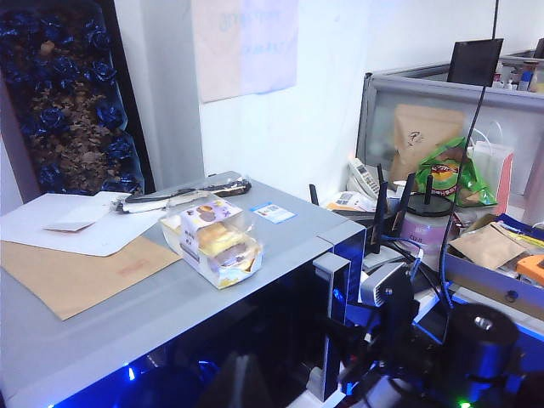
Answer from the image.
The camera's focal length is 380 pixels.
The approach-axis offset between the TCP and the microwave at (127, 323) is 20 cm.
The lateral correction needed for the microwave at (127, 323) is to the left.
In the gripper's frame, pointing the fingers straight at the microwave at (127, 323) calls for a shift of 14 cm left and 20 cm down.
